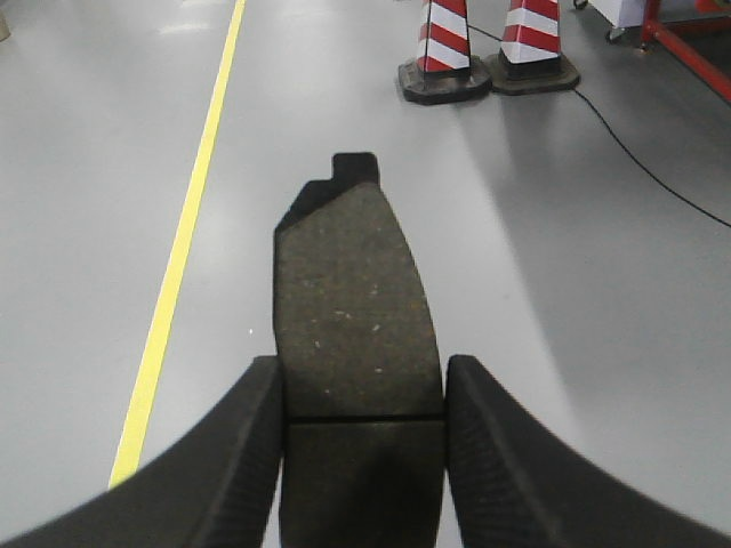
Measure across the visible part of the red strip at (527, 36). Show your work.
Actual span ~ 21.9 cm
Opposite edges: (505, 31), (559, 44)
Span in the image = sqrt((559 - 505)**2 + (44 - 31)**2) = 56 px
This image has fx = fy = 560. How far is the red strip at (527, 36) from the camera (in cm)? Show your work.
Depth = focal length * actual span / span in the image = 560 * 21.9 / 56 = 219.0 cm
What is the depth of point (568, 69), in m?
2.376
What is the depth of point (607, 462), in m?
1.147
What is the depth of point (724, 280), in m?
1.485
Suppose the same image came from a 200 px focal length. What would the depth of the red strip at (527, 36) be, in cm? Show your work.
Depth = focal length * actual span / span in the image = 200 * 21.9 / 56 = 78.2 cm
